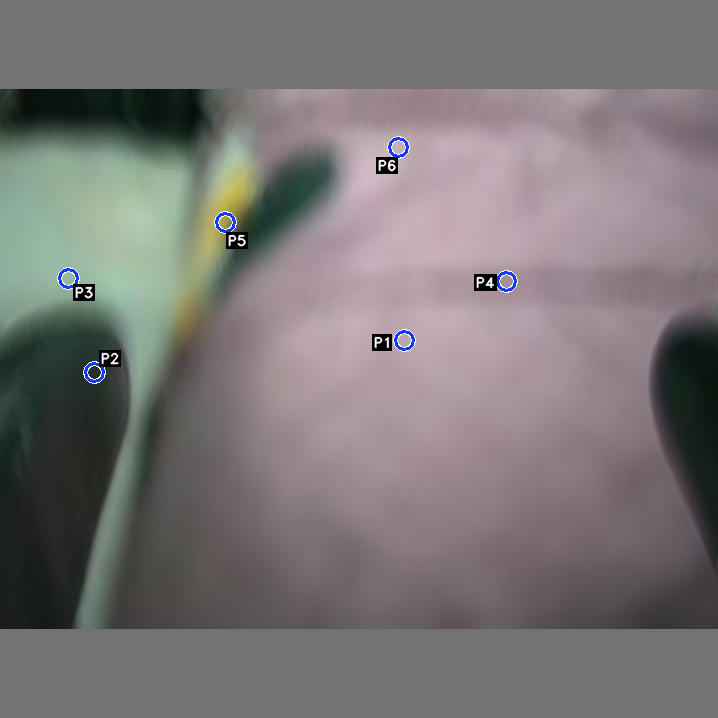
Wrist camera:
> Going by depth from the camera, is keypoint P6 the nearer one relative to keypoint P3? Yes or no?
yes
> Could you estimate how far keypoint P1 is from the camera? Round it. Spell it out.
thirty-seven centimetres
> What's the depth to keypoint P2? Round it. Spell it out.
nine centimetres
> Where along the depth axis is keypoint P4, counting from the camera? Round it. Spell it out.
forty centimetres
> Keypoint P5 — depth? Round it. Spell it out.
fifty-three centimetres
